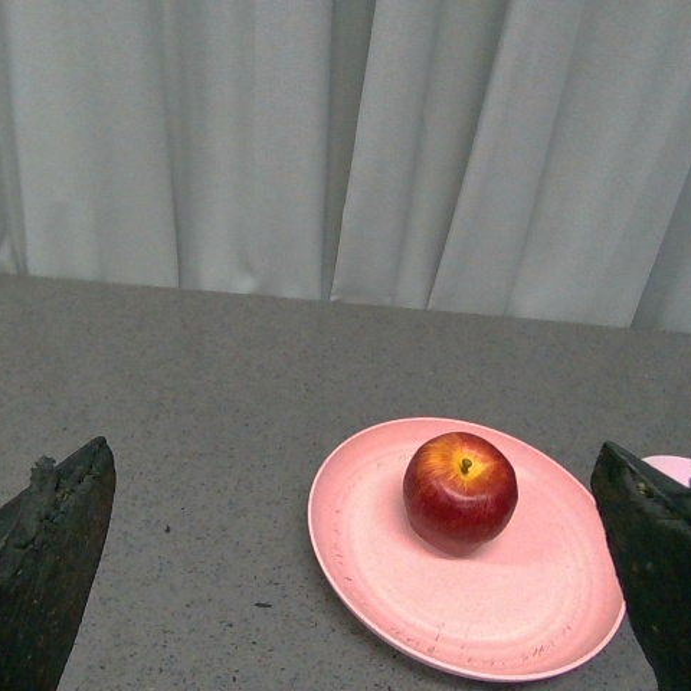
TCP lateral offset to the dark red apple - right by 10.2 centimeters
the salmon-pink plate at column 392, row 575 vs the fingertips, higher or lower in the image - lower
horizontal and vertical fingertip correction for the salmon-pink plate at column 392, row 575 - right by 5.8 centimeters; down by 27.0 centimeters
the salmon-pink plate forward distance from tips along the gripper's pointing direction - 19.3 centimeters
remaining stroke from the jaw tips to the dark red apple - 21.4 centimeters
